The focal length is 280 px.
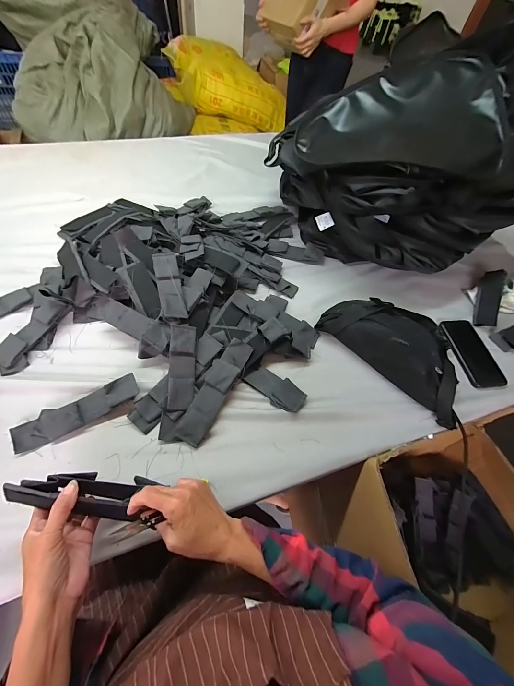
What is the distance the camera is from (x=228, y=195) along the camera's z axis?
895mm

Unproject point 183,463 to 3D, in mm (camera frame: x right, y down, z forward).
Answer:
(-118, 192, 460)

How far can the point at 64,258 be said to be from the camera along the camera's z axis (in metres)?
0.631

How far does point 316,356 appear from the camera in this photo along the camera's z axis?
23.07 inches

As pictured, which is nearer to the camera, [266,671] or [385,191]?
[266,671]

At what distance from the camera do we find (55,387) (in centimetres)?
50.9

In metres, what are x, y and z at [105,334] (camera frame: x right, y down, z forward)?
(-0.303, -0.018, 0.565)

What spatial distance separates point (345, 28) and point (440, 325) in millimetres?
1443

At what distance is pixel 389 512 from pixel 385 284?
1.683 feet

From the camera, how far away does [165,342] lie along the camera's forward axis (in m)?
0.521

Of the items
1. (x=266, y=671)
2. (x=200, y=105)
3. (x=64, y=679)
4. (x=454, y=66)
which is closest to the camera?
(x=266, y=671)

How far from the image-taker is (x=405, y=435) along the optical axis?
0.526 m

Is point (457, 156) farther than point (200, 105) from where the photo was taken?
No

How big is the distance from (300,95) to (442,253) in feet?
4.380

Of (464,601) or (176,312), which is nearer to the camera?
(176,312)

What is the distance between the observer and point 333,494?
0.591m

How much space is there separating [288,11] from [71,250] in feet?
4.463

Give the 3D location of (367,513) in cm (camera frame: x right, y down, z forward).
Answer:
(18.0, 27.9, 47.2)

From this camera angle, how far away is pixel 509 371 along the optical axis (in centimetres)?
61.2

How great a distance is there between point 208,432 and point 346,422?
0.251 meters

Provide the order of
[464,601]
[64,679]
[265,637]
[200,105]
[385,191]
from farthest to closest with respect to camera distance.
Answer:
[200,105], [464,601], [385,191], [64,679], [265,637]

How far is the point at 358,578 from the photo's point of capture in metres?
0.346

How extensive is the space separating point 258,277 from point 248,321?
0.143m
